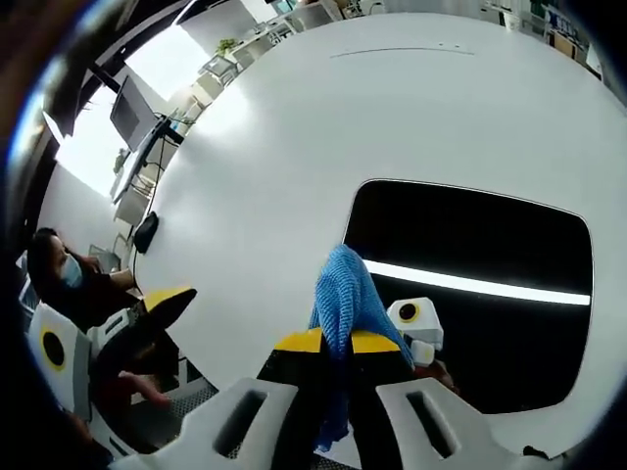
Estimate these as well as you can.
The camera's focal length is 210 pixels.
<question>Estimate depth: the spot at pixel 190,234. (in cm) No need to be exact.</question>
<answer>The spot at pixel 190,234 sits about 25 centimetres away.</answer>
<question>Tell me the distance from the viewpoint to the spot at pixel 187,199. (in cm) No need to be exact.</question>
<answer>Its depth is about 30 centimetres.</answer>
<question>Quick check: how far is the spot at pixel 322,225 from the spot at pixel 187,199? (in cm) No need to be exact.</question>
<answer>About 28 centimetres.</answer>
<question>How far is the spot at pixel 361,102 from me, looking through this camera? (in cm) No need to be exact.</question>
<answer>Maybe 21 centimetres.</answer>
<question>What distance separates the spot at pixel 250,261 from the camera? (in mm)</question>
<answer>Close to 187 millimetres.</answer>
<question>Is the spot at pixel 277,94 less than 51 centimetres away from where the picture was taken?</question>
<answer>Yes</answer>
